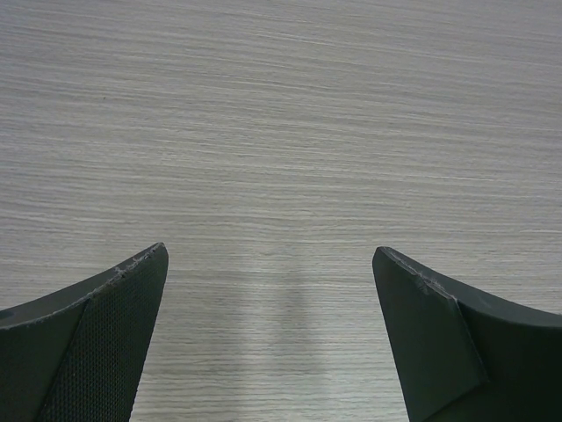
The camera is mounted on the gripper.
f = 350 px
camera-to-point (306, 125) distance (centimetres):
32.8
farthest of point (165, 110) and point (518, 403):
point (165, 110)
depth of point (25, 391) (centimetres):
6.5
